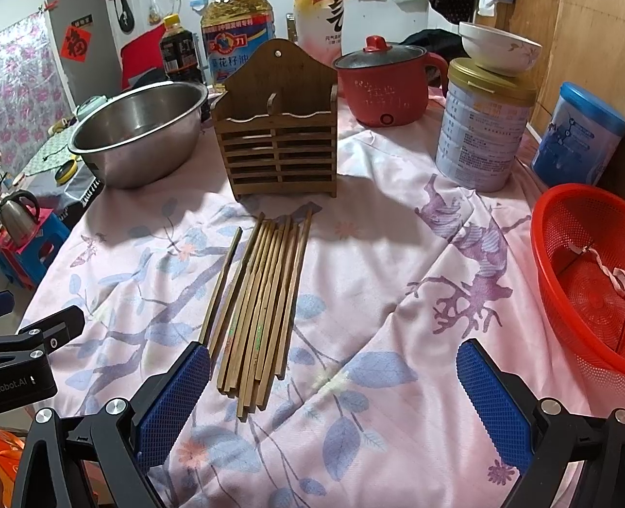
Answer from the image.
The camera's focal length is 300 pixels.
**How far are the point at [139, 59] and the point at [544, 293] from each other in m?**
3.206 m

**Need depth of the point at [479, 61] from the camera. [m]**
0.283 m

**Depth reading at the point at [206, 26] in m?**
0.492 m

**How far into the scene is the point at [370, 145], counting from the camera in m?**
0.468 m

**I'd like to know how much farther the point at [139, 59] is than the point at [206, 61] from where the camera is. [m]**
1.409 m

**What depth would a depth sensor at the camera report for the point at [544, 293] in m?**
0.235 m

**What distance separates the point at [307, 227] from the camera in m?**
0.354 m

